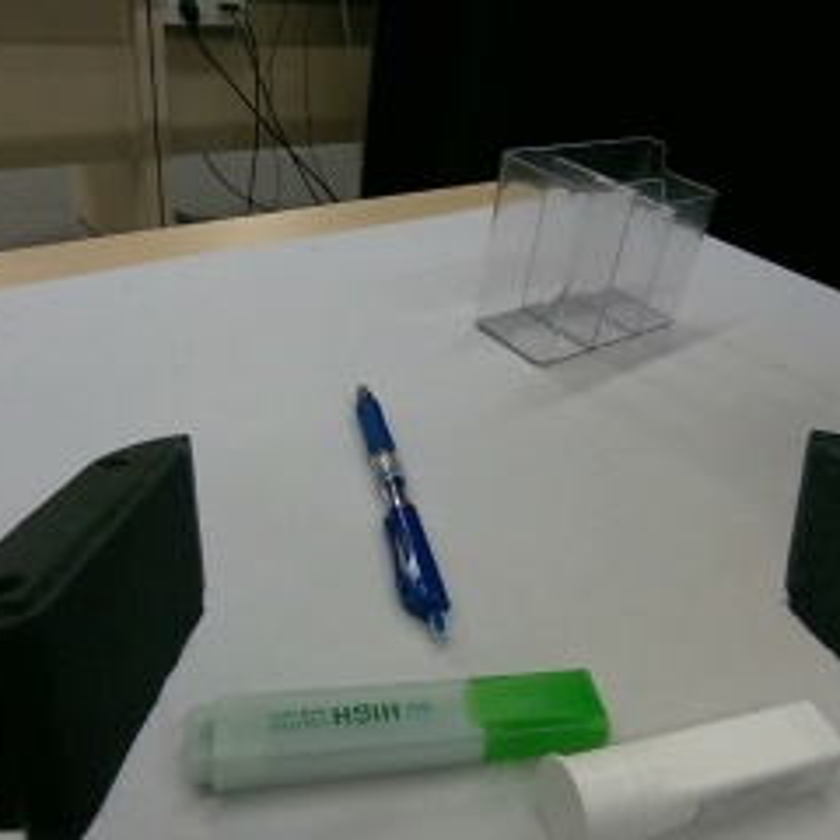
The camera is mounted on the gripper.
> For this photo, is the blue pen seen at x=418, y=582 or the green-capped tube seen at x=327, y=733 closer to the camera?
Going with the green-capped tube.
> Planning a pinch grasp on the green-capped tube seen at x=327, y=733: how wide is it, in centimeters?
2.3 centimeters
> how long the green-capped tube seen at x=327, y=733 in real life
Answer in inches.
My estimate is 4.8 inches.
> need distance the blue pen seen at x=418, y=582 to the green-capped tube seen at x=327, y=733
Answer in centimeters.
I get 7.1 centimeters.
